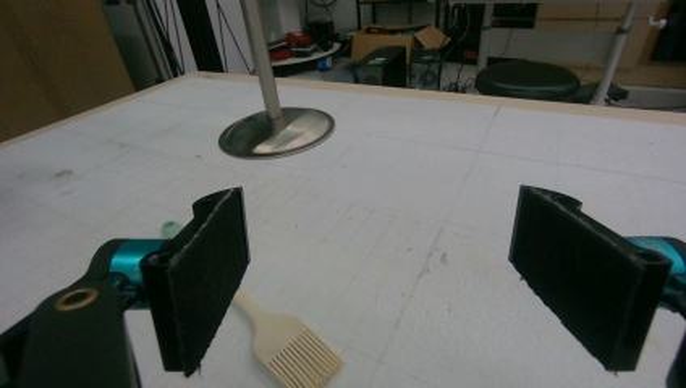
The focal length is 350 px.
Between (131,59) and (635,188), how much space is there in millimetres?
2628

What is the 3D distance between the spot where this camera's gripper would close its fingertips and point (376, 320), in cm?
12.1

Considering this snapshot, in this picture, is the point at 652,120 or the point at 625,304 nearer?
the point at 625,304

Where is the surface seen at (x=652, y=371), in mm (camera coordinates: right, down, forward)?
(152, 88, 172)

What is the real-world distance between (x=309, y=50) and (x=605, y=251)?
3363 millimetres

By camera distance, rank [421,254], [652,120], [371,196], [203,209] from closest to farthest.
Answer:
[203,209] < [421,254] < [371,196] < [652,120]

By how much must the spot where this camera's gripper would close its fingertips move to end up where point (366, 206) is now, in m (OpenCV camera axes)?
(0.011, 0.005, 0.191)

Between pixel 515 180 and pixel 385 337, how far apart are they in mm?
198

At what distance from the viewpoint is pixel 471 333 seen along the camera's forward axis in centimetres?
19.7

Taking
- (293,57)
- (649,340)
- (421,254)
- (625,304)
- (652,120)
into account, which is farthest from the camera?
(293,57)

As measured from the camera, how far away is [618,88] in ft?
6.600

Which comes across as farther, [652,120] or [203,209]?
[652,120]

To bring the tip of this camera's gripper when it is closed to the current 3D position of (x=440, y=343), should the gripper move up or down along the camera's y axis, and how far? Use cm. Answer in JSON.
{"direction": "down", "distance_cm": 7.7}

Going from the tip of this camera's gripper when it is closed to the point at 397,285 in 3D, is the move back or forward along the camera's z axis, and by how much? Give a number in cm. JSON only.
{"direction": "forward", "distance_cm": 11.8}

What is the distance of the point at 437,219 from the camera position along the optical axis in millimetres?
282

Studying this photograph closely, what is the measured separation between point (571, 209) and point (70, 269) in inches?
12.99

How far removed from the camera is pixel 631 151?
0.338 metres

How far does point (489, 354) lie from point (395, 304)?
58 mm

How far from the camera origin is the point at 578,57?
5.491 ft

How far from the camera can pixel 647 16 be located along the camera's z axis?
1797mm

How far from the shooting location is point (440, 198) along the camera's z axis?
30.4cm

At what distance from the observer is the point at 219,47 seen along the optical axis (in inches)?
60.73

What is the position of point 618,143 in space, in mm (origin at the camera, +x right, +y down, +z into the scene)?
(279, -51, 353)

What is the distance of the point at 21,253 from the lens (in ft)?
0.961

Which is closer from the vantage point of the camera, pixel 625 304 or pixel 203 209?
pixel 625 304

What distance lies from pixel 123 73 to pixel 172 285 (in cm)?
223.4

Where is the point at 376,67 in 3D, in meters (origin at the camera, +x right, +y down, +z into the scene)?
(0.166, -0.635, 1.764)
